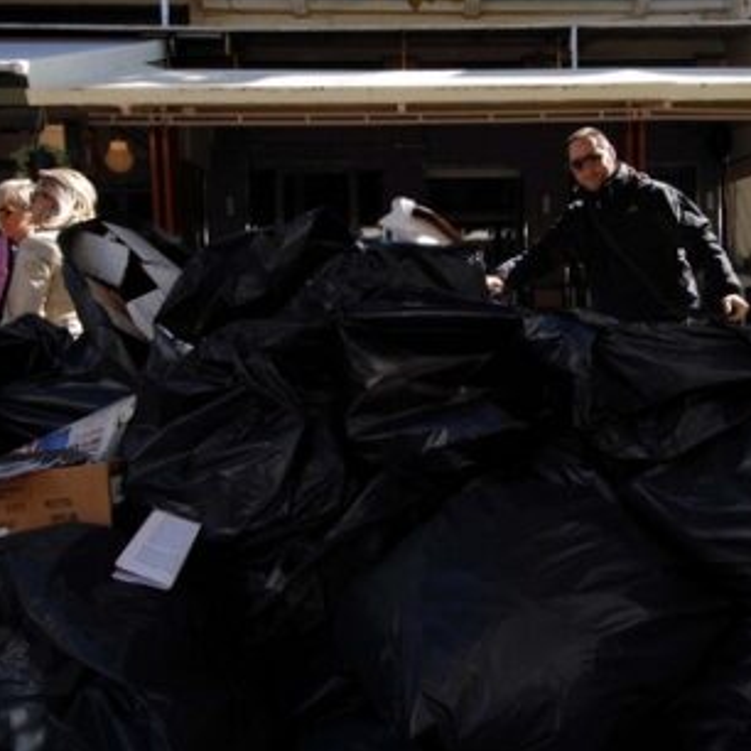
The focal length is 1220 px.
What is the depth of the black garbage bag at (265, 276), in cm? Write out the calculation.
Edge pixels: (156, 317), (351, 241)
Physical span ~ 38.8 cm
Span in the image = sqrt((351 - 156)**2 + (317 - 241)**2) = 209 px
Distance = focal length * physical span / span in the image = 1220 * 38.8 / 209 = 226.5 cm
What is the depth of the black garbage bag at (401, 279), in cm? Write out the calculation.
Edge pixels: (285, 308), (486, 291)
Physical span ~ 35.6 cm
Span in the image = sqrt((486 - 285)**2 + (308 - 291)**2) = 202 px
Distance = focal length * physical span / span in the image = 1220 * 35.6 / 202 = 215.0 cm
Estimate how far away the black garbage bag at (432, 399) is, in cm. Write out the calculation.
Edge pixels: (346, 388), (553, 388)
Physical span ~ 32.7 cm
Span in the image = 553 - 346 = 207 px
Distance = focal length * physical span / span in the image = 1220 * 32.7 / 207 = 192.7 cm
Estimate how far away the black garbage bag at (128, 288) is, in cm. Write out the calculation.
Edge pixels: (59, 238), (169, 295)
Physical span ~ 27.0 cm
Span in the image = sqrt((169 - 59)**2 + (295 - 238)**2) = 124 px
Distance = focal length * physical span / span in the image = 1220 * 27.0 / 124 = 265.6 cm
